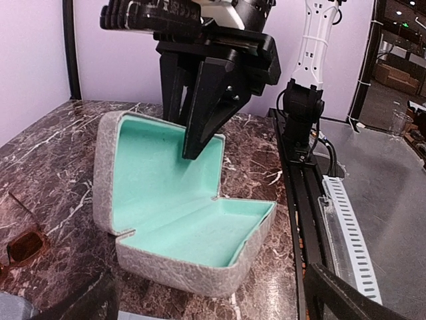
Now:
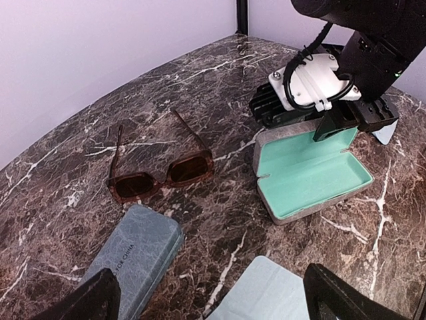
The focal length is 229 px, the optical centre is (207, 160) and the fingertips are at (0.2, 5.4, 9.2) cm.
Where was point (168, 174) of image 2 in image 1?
[9, 256]
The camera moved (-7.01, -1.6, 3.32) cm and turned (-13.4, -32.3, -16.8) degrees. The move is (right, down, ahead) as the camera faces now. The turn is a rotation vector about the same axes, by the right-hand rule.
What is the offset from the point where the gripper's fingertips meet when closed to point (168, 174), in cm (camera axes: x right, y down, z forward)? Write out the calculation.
Match in image 1: (9, 256)
Lens distortion: too large to triangulate
Estimated depth ≈ 28.6 cm
Right of the camera = (x - centre x) · depth / focal length = (168 - 207) · 28.6 / 229 = -4.9 cm
Down from the camera = (y - centre y) · depth / focal length = (174 - 160) · 28.6 / 229 = 1.7 cm
From the fingertips = (right, down, depth) - fingertips = (-4.9, 1.7, 28.6) - (0.2, 5.4, 9.2) = (-5.1, -3.7, 19.4) cm
Between the fingers? no
